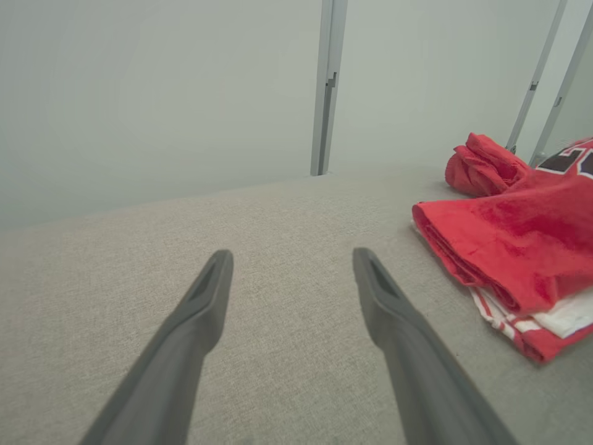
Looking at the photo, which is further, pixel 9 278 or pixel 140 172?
pixel 140 172

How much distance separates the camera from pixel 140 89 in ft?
1.919

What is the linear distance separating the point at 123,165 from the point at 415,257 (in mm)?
598

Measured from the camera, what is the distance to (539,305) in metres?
0.223

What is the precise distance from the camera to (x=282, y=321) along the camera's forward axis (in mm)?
216

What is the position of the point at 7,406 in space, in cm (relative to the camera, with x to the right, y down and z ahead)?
(-15.8, 10.0, 15.3)

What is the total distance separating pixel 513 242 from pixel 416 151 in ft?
2.752

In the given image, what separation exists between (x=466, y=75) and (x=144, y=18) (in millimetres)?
925

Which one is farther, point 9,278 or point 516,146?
point 516,146

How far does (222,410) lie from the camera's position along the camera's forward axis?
16.2cm

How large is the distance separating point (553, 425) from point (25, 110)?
778mm

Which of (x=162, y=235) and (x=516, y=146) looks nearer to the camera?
(x=162, y=235)

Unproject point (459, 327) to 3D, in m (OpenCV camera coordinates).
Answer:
(0.123, 0.079, 0.222)

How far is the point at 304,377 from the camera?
181 mm

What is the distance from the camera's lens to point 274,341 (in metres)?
0.201

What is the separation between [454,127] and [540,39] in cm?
44.4

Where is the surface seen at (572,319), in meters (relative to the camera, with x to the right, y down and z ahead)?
(0.204, 0.071, 0.211)

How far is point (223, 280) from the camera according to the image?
0.086 m

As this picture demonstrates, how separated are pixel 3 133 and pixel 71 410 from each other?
581 millimetres

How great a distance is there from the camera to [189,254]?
0.911 ft

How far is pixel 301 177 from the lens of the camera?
0.854 meters

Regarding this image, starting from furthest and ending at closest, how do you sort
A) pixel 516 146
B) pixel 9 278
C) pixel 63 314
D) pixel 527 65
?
pixel 516 146
pixel 527 65
pixel 9 278
pixel 63 314

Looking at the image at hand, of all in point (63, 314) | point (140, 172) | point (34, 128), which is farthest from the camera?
point (140, 172)
